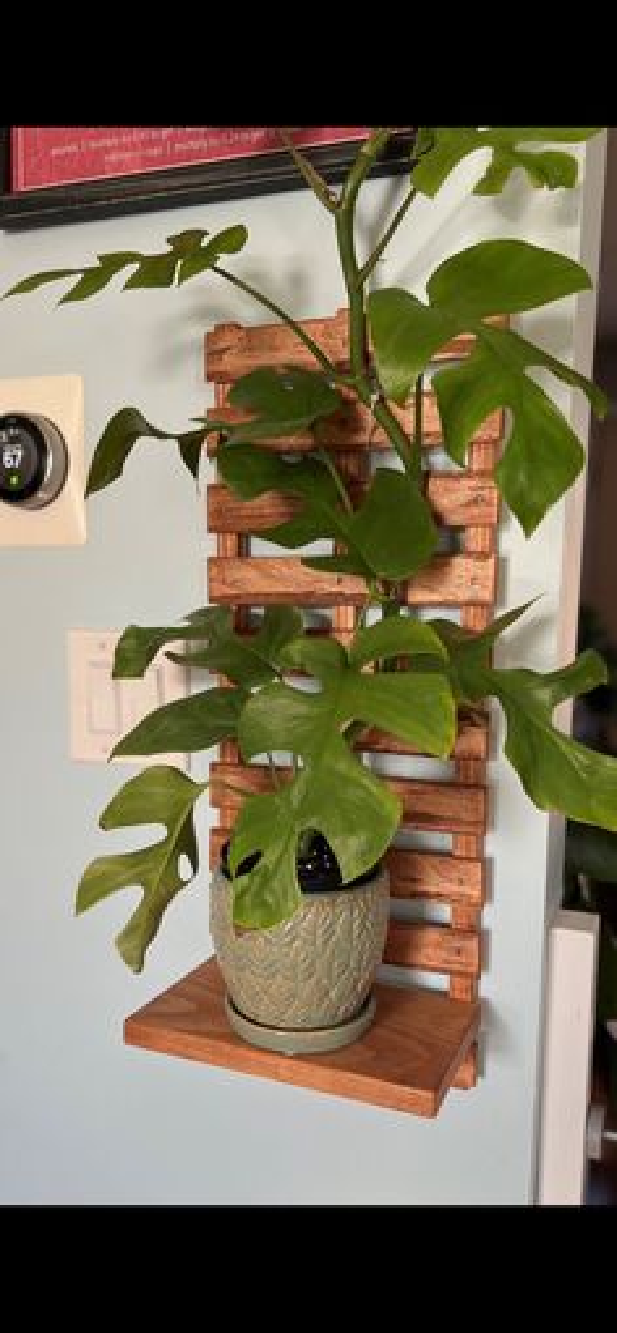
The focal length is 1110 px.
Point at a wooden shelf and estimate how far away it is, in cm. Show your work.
Location: (354, 1070)
Opposite edges: (126, 1023), (464, 1059)
Span in pixels = sqrt((464 - 126)**2 + (1059 - 1023)**2) = 340 px
Physical span ~ 25.5 cm
Distance = focal length * physical span / span in pixels = 1110 * 25.5 / 340 = 83.2 cm
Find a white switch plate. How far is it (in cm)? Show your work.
Location: (116, 699)
Opposite edges: (79, 631), (150, 764)
Span in pixels = sqrt((150 - 79)**2 + (764 - 631)**2) = 151 px
Physical span ~ 14.6 cm
Distance = focal length * physical span / span in pixels = 1110 * 14.6 / 151 = 107.3 cm
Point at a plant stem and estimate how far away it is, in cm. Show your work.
Location: (362, 304)
Opposite edges: (372, 134), (411, 474)
Span in pixels = sqrt((411 - 372)**2 + (474 - 134)**2) = 342 px
Physical span ~ 24.2 cm
Distance = focal length * physical span / span in pixels = 1110 * 24.2 / 342 = 78.5 cm
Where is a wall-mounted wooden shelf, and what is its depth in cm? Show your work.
Location: (440, 806)
Opposite edges: (346, 320), (377, 1104)
Span in pixels = sqrt((377 - 346)**2 + (1104 - 320)**2) = 785 px
Physical span ~ 64.0 cm
Distance = focal length * physical span / span in pixels = 1110 * 64.0 / 785 = 90.5 cm
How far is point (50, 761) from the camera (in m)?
1.109
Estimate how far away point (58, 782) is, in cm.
110.8
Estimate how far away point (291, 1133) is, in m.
1.029
